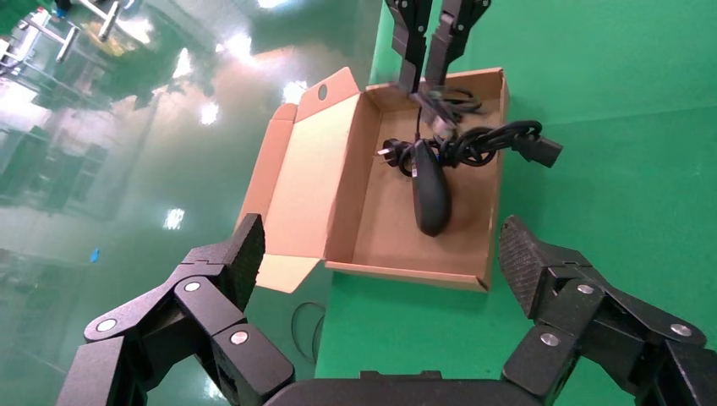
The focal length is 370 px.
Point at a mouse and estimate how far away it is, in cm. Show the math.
Location: (429, 191)
Edges: (427, 146), (435, 236)
Apparent size = sqrt((435 - 427)^2 + (236 - 146)^2) = 90 px
Real size ≈ 9.4 cm
Depth = focal length * real size / apparent size = 370 * 9.4 / 90 = 38.6 cm
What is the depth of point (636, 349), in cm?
9.3
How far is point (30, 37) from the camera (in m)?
3.566
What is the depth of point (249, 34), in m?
2.177
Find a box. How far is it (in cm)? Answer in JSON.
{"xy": [363, 181], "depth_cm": 47.7}
